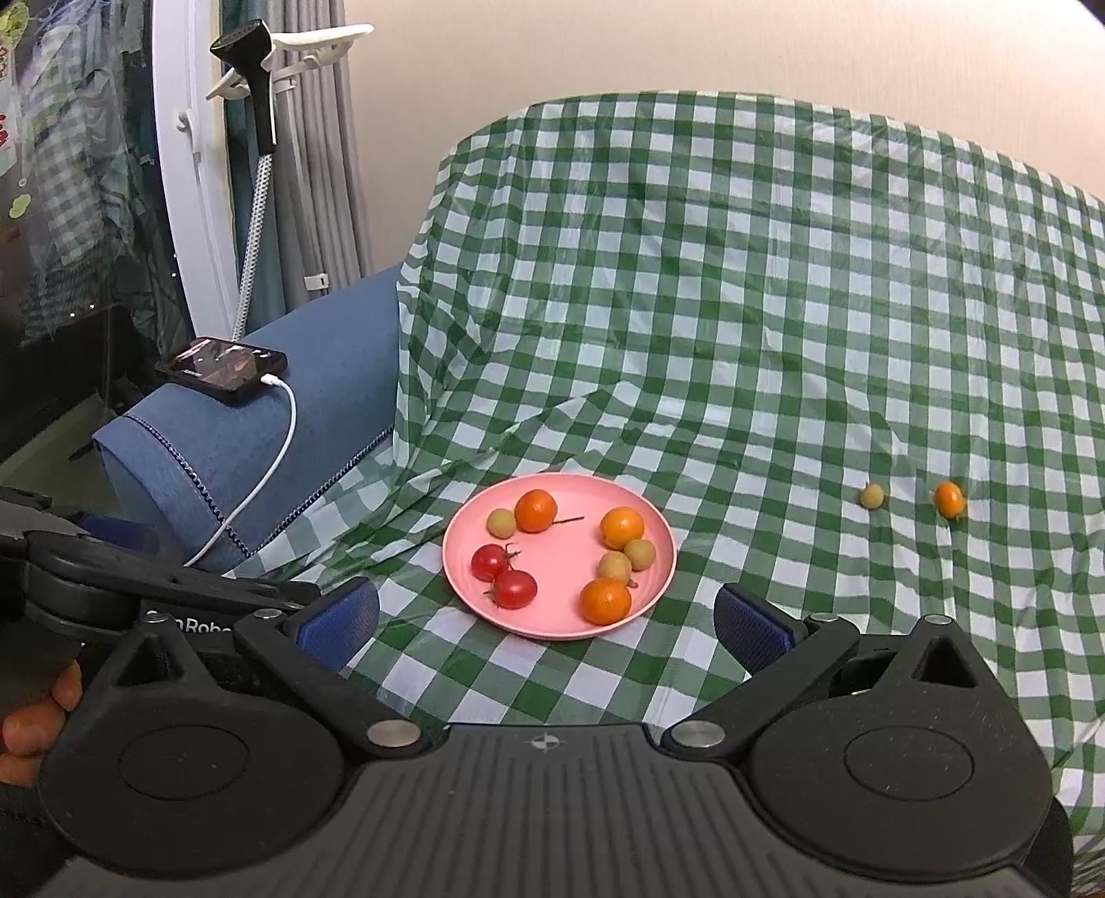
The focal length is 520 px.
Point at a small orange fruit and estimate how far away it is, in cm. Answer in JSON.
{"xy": [535, 512], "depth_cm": 47.1}
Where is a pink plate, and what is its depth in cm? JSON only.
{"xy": [561, 556], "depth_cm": 45.7}
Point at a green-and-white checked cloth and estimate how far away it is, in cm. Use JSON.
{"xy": [746, 310], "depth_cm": 64.1}
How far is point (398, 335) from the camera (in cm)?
57.6
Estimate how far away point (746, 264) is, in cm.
64.6
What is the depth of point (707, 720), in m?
0.060
